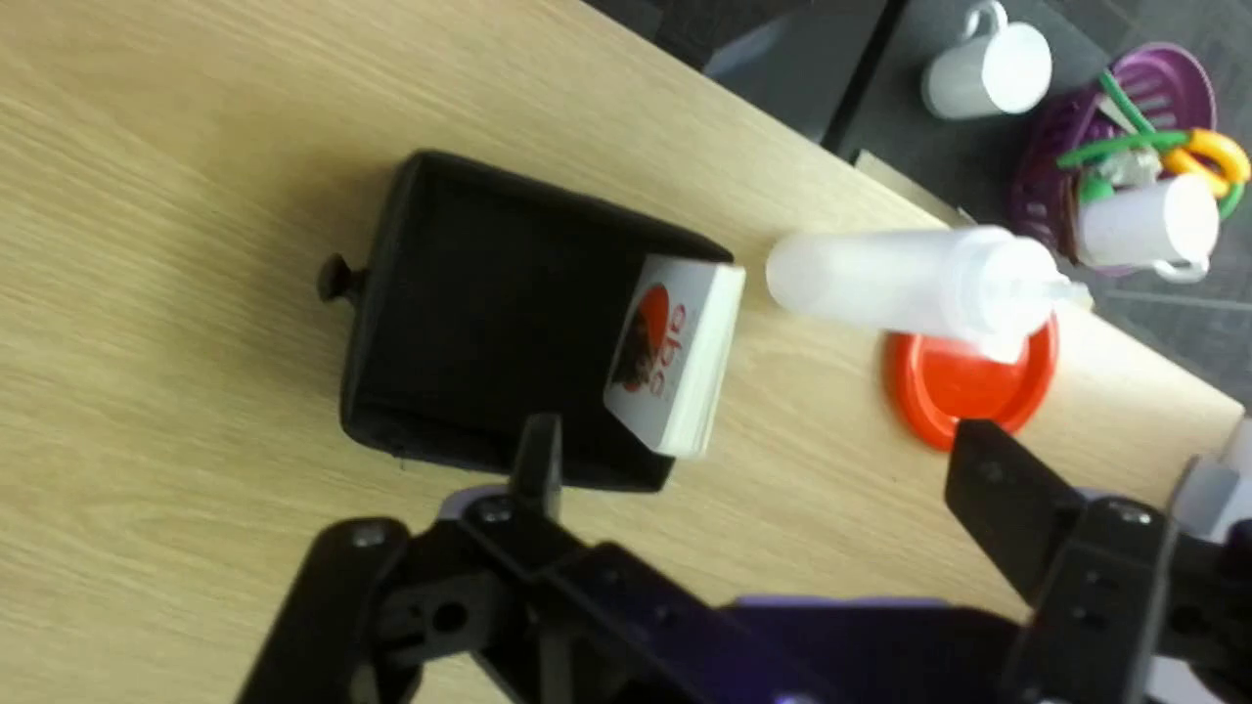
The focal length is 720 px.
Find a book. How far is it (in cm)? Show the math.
Location: (662, 389)
Edge pixels: (649, 448), (692, 260)
Span in pixels = √((692 − 649)² + (448 − 260)²) = 193 px
Real span ≈ 9.2 cm
Depth = focal length × real span / span in pixels = 720 × 9.2 / 193 = 34.3 cm
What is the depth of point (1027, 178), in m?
0.716
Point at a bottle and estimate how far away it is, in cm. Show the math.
Location: (966, 285)
Edge pixels: (913, 333), (938, 231)
Span in pixels = √((938 − 913)² + (333 − 231)²) = 105 px
Real span ≈ 4.8 cm
Depth = focal length × real span / span in pixels = 720 × 4.8 / 105 = 32.9 cm
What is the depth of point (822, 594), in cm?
51.3
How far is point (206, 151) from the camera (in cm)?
34.7
